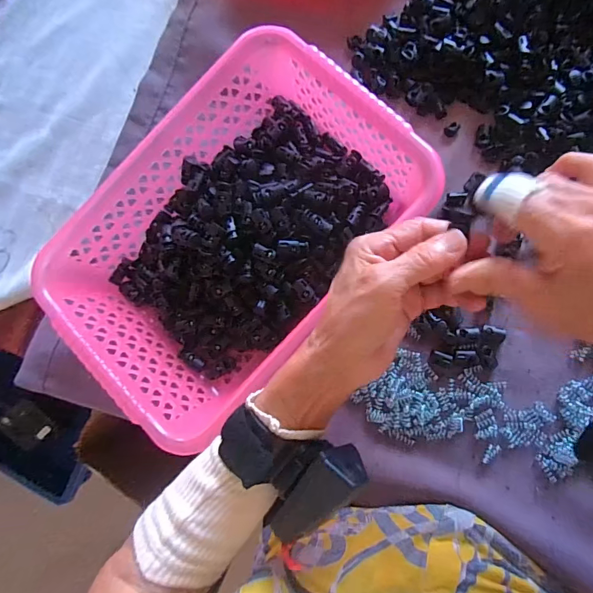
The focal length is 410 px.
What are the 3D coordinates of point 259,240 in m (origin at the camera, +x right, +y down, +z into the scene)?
(-0.028, -0.049, 0.355)

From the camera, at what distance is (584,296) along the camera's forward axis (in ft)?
0.622

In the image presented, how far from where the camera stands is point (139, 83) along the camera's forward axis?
45.3 centimetres

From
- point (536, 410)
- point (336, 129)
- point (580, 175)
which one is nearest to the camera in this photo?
point (580, 175)

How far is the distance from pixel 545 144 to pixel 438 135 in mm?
94

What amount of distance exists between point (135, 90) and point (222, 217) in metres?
0.207

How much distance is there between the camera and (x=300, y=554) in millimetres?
331

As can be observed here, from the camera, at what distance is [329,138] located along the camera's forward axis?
1.260 ft

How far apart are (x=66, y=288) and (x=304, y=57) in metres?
0.287

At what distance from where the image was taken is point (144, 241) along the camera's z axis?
42.5cm

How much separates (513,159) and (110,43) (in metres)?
0.446

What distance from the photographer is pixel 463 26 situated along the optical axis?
341 millimetres

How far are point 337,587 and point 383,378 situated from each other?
0.516 feet

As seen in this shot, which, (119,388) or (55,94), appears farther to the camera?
(55,94)

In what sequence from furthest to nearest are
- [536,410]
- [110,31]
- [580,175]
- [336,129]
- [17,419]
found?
[17,419] > [110,31] > [336,129] > [536,410] > [580,175]

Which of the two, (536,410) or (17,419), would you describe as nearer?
(536,410)

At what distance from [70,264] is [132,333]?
3.16 inches

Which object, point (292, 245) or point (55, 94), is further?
point (55, 94)

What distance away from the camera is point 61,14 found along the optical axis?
0.490 metres

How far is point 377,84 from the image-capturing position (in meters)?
0.380

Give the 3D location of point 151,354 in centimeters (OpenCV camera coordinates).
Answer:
(-12.7, 5.1, 39.7)

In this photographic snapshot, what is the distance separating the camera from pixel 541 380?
1.078 feet

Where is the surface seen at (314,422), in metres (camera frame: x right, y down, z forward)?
(0.014, 0.082, 0.271)
